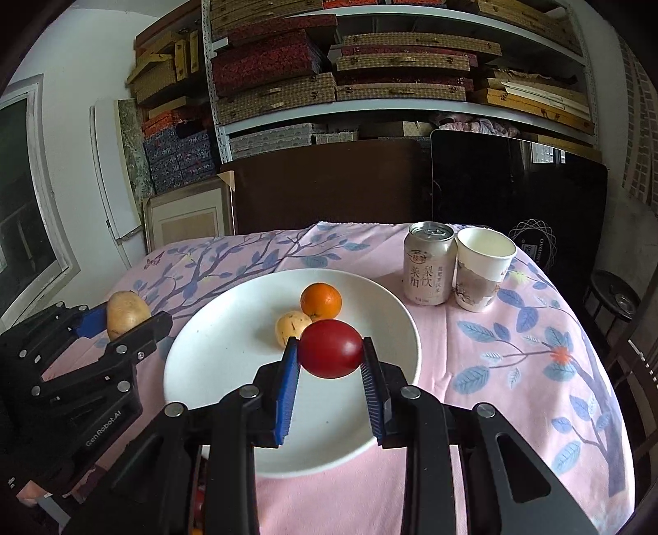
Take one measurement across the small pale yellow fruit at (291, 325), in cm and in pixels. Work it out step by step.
Physical size ≈ 3.9 cm
Endpoints: (275, 334), (309, 317)
Apparent size = sqrt((309 - 275)^2 + (334 - 317)^2) = 38 px
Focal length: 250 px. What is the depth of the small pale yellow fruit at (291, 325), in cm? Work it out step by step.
Depth = focal length * physical size / apparent size = 250 * 3.9 / 38 = 25.7 cm
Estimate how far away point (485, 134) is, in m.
0.692
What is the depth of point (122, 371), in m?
0.089
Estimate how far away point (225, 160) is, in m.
1.043
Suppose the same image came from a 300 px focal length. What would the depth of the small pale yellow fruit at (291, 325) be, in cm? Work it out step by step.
Depth = focal length * physical size / apparent size = 300 * 3.9 / 38 = 30.8 cm
